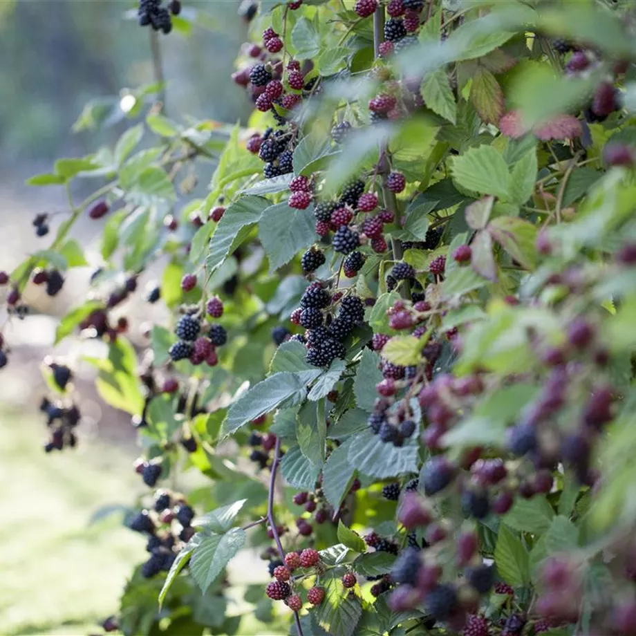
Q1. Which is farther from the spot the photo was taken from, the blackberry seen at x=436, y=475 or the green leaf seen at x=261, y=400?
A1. My answer is the green leaf.

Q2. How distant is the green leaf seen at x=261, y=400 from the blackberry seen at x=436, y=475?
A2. That's roughly 25.2 cm.

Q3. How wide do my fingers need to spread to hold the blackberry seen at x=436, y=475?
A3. Just about 1.7 cm.

